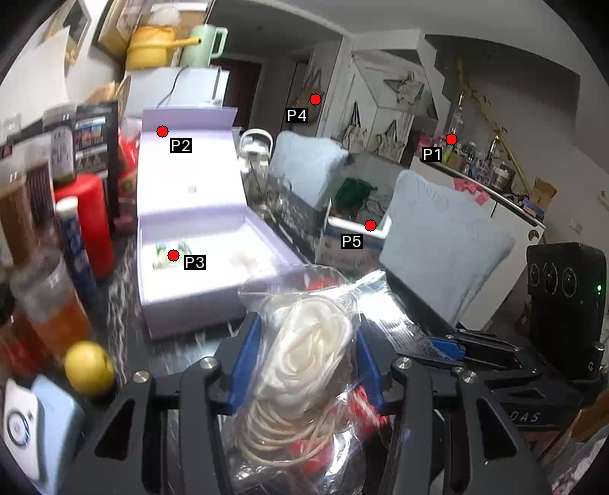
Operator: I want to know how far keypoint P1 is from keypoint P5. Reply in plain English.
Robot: They're about 113 centimetres apart.
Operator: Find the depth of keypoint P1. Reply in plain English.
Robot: 151 centimetres, roughly.
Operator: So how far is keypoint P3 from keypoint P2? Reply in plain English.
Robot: ~30 centimetres
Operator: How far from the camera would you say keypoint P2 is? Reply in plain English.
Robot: Around 39 centimetres.
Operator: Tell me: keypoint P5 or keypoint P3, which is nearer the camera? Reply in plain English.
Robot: Keypoint P3.
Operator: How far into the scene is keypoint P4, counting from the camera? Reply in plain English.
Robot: Somewhere near 196 centimetres.
